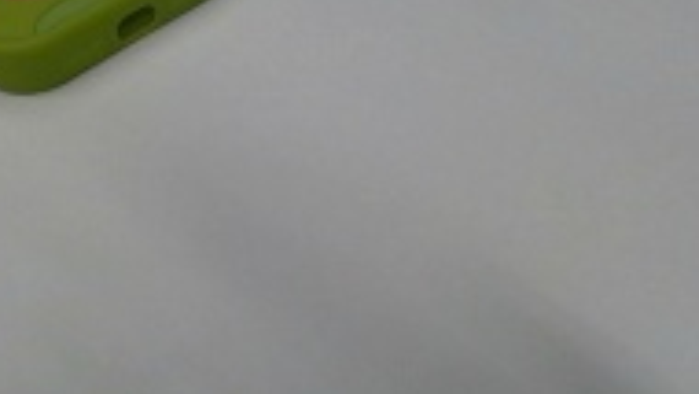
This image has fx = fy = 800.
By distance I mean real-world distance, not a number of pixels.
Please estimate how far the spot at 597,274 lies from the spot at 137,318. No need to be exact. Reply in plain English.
roughly 0.09 m
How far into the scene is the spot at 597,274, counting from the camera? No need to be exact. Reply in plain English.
Its depth is about 0.17 m.
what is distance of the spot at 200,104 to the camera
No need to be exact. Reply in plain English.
Somewhere near 0.19 m.
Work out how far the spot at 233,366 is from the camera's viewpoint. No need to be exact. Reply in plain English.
Looks like 0.15 m.
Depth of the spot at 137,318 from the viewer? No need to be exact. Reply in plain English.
It's 0.15 m away.
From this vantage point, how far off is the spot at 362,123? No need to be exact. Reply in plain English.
I'd say 0.19 m.
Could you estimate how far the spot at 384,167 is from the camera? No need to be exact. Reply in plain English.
About 0.18 m.
